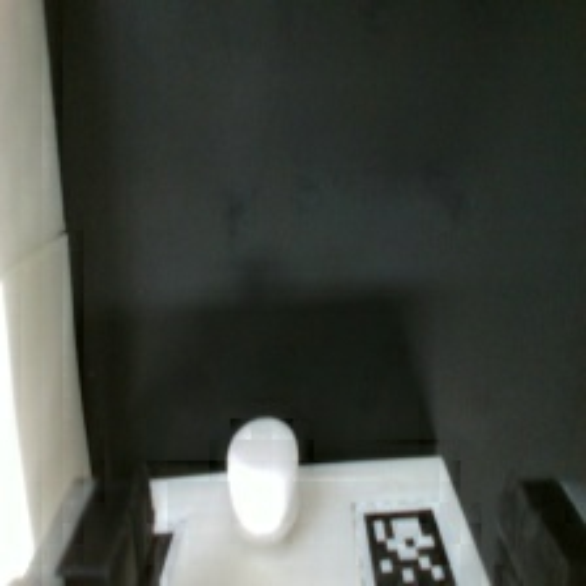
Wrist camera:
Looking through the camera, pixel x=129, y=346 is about 5.3in away.
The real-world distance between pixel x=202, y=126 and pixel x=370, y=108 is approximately 2.0in.
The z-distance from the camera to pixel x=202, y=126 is 4.9in.
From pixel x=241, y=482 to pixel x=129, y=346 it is 2.1in.
